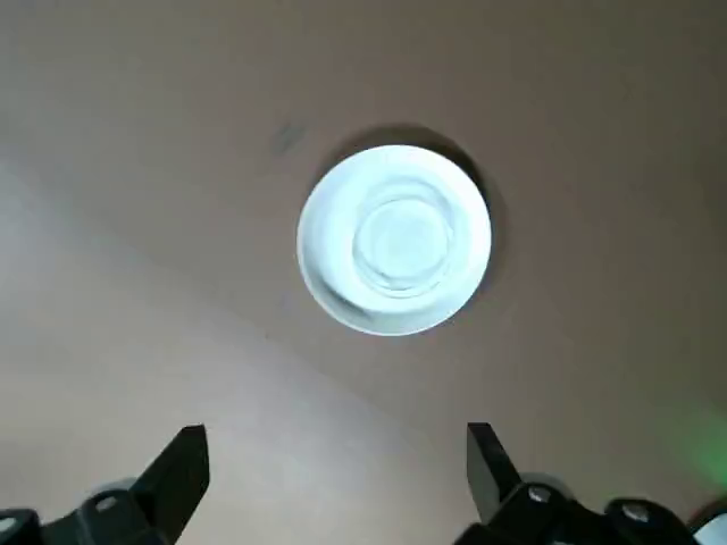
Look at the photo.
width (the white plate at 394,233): 18 centimetres
